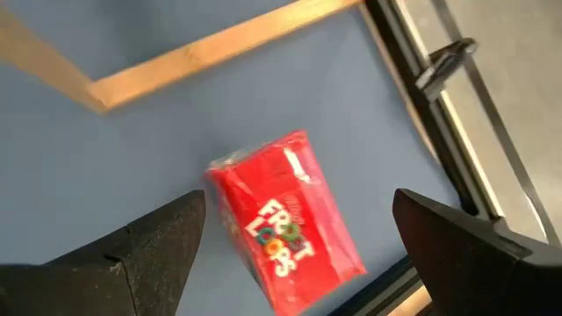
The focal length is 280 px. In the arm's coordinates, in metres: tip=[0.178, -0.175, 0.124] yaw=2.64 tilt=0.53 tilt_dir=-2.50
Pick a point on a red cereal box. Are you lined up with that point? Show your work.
Red cereal box: at (282, 219)
Spot straight below the gripper: (292, 201)
Gap right in the picture ≈ -0.004 m
Gap up in the picture ≈ -0.008 m
Picture right, in the arm's axes = (cos(yaw), sin(yaw)) = (cos(2.64), sin(2.64)) = (-0.877, 0.481)
Picture up, in the arm's axes = (-sin(yaw), cos(yaw)) = (-0.481, -0.877)
Move = gap right × picture right + gap up × picture up = -0.004 × (-0.877, 0.481) + (-0.008) × (-0.481, -0.877) = (0.007, 0.005) m
New position = tip + move = (0.178, -0.175) + (0.007, 0.005) = (0.185, -0.170) m
Length of the move = √(0.007² + 0.005²) = 0.009 m
Lined up (within 0.02 m)? 0.009 < 0.02, so yes
